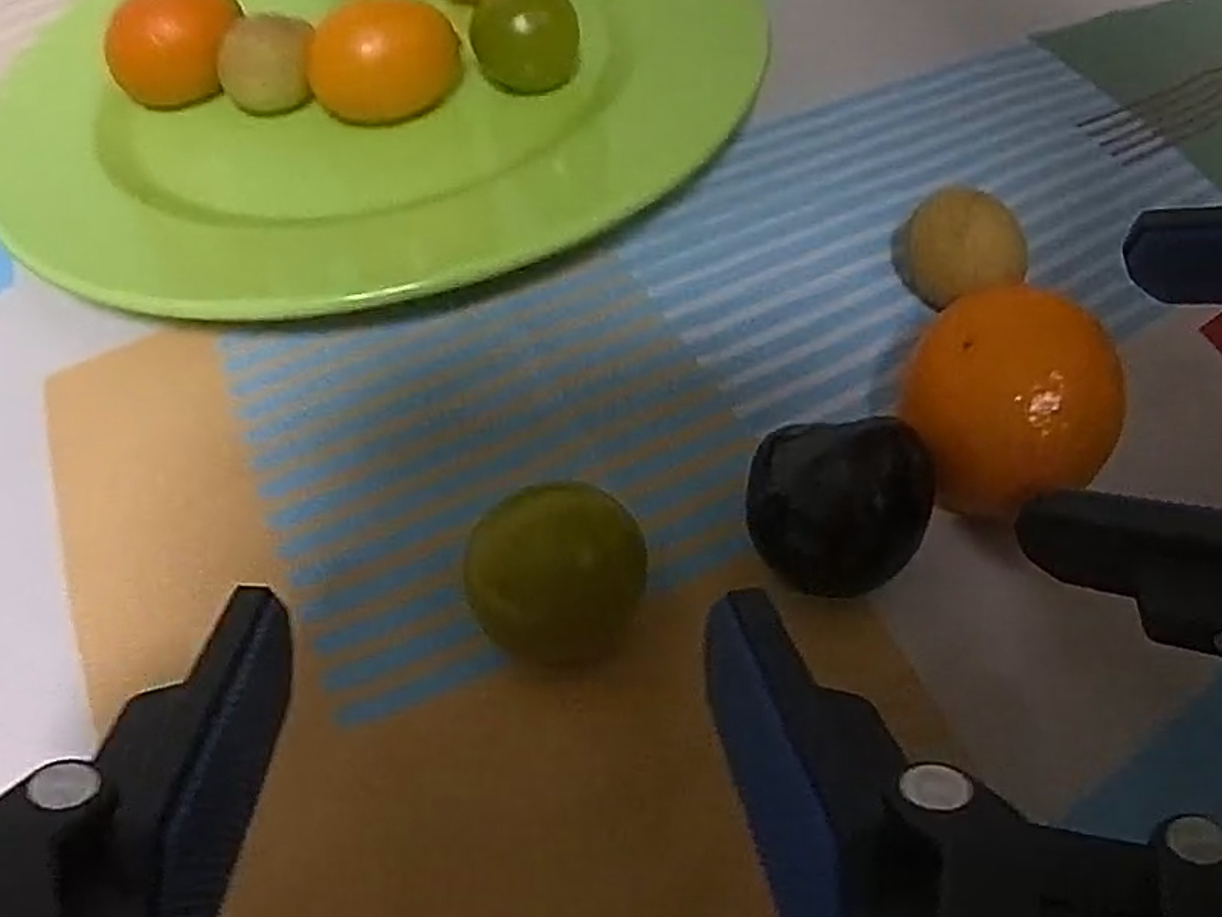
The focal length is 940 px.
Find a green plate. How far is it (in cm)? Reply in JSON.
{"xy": [206, 211], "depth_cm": 21.3}
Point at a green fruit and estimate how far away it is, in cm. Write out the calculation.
Position in the image: (554, 569)
Opposite edges: (461, 573), (647, 573)
Size in the image = 647 − 461 = 186 px
Actual size ≈ 2.7 cm
Distance from the camera = focal length × actual size / size in the image = 940 × 2.7 / 186 = 13.6 cm
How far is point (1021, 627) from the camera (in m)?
0.14
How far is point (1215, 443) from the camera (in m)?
0.15
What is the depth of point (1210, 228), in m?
0.12
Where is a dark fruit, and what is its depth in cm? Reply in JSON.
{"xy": [833, 493], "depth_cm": 13.1}
